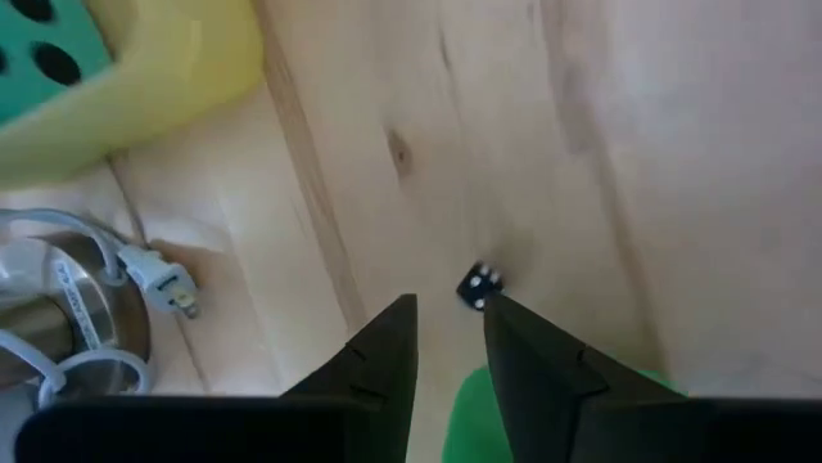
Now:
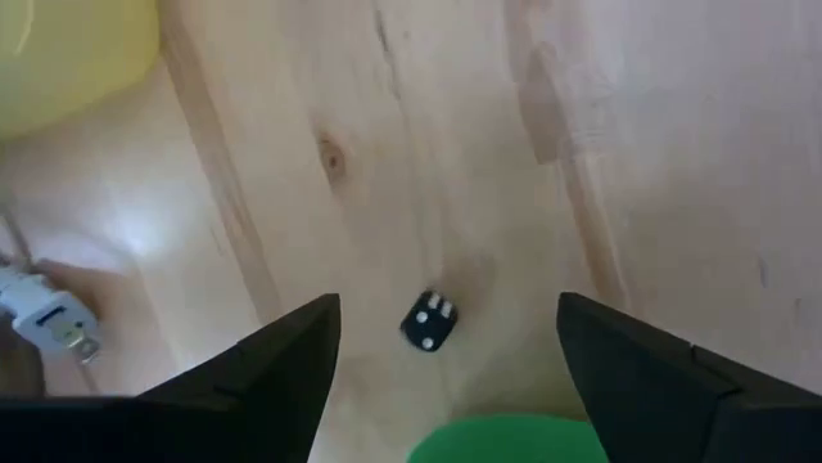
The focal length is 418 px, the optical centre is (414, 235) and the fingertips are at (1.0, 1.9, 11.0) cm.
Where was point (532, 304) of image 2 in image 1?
[565, 272]
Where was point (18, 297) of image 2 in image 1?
[143, 268]
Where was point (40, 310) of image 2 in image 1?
[161, 277]
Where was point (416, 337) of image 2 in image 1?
[470, 299]
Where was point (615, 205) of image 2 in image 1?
[634, 190]
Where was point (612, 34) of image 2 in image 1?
[634, 48]
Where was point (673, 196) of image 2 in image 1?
[683, 182]
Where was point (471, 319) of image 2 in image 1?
[516, 284]
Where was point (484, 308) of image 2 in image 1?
[527, 275]
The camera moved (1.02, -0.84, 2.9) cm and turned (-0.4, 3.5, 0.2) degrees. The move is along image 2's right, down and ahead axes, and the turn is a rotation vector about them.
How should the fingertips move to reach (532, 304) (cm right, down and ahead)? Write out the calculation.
Same point in image 1: (565, 272)
Lens distortion: small
Corrected for the turn = (565, 272) rotated by (0.4, -3.5, -0.2) degrees = (537, 268)
Shift in y = 268 - 304 = -36 px
Pixels from centre = 268 - 235 = 33 px
Depth = (focal length × move down - pixels from centre × move ahead) / shift = (418 × (-0.84) - 33 × 2.9) / (-36) = (-351.12 - 95.7) / (-36) = -446.82 / (-36) = 12.4 cm
Right of the camera = (x - centre x) × depth / focal length = (532 - 414) × 12.4 / 418 = 3.5 cm
Down from the camera = (y - centre y) × depth / focal length = (304 - 235) × 12.4 / 418 = 2.0 cm
Offset = (right, down, depth) - fingertips = (3.5, 2.0, 12.4) - (1.0, 1.9, 11.0) = (2.5, 0.1, 1.4) cm
Between the fingers? maybe
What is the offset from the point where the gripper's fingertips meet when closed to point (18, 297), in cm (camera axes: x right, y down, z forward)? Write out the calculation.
Same point in image 1: (143, 268)
Lens distortion: small
Corrected for the turn = (143, 268) rotated by (0.4, -3.5, -0.2) degrees = (105, 267)
Shift in x = 105 - 18 = 87 px
Pixels from centre = 105 - 414 = -309 px
Depth = (focal length × move right - pixels from centre × move ahead) / shift = (418 × 1.02 - (-309) × 2.9) / 87 = (426.36 - (-896.1)) / 87 = 1322.46 / 87 = 15.2 cm
Right of the camera ≈ -14.6 cm
Down from the camera ≈ 2.3 cm
Offset = (right, down, depth) - fingertips = (-14.6, 2.3, 15.2) - (1.0, 1.9, 11.0) = (-15.6, 0.4, 4.2) cm
Between the fingers? no
